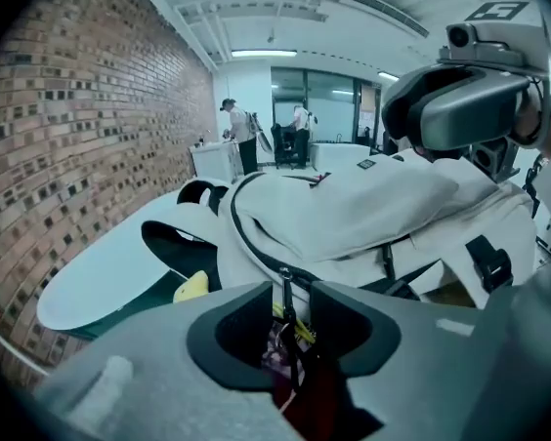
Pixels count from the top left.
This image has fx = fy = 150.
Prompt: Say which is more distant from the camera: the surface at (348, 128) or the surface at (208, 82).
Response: the surface at (348, 128)

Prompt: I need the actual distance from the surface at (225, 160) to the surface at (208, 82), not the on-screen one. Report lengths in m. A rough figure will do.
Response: about 2.1 m

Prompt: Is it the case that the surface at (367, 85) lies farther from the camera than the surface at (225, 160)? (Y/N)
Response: Y

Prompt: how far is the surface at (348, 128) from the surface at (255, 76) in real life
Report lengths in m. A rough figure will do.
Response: about 2.9 m

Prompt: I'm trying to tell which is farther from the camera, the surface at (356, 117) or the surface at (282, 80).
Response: the surface at (356, 117)

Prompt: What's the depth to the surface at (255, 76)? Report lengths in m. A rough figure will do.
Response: about 2.5 m

